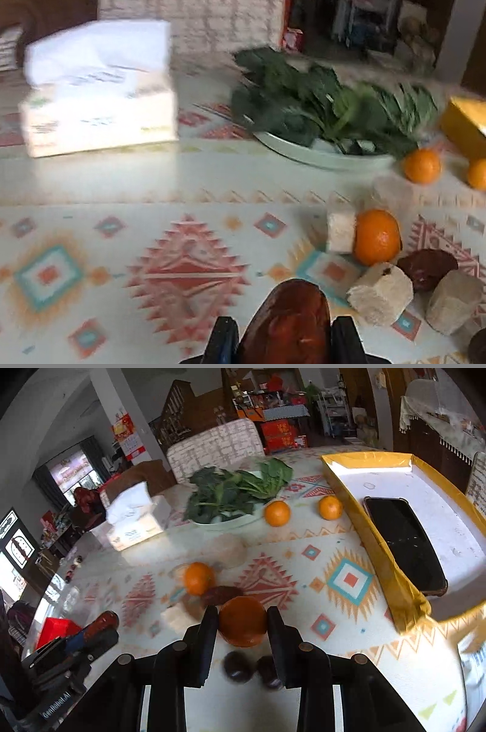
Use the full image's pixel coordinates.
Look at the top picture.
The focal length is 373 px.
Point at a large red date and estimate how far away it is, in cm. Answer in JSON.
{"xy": [284, 350], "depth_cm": 9.6}
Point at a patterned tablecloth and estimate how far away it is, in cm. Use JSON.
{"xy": [55, 271], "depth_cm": 20.1}
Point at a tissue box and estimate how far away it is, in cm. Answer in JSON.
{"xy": [98, 101], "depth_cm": 26.7}
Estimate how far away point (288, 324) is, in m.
0.10
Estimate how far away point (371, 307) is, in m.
0.20
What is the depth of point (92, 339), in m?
0.17
